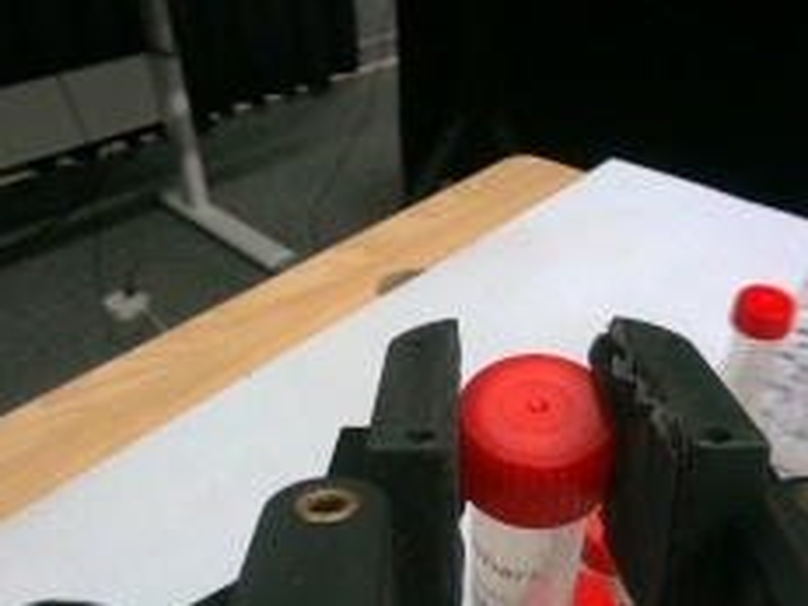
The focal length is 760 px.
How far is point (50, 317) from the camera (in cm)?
155.2
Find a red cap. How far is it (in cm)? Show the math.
Location: (536, 436)
Opposite edges: (535, 355), (535, 527)
Size in pixels = 527 - 355 = 172 px
Physical size ~ 2.0 cm
Depth = focal length * physical size / size in pixels = 760 * 2.0 / 172 = 8.8 cm
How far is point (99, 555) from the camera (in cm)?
33.2
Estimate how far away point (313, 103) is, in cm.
254.3
